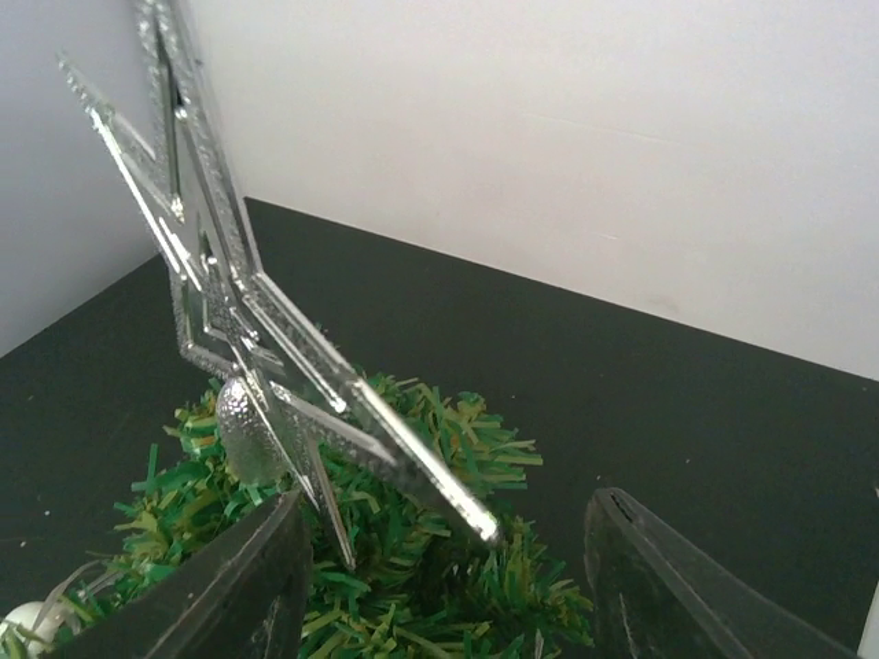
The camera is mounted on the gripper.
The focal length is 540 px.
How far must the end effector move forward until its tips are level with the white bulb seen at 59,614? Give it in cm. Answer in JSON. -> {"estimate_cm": 3.2}
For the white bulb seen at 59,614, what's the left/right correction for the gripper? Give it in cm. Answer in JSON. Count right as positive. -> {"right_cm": -11.5}
